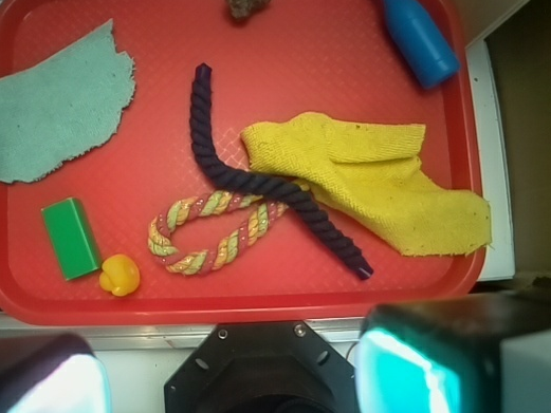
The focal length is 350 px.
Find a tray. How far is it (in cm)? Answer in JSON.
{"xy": [232, 298], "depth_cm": 29.8}
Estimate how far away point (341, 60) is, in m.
0.315
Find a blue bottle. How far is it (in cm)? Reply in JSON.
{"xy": [416, 30], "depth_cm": 29.3}
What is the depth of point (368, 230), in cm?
30.6
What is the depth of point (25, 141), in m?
0.299
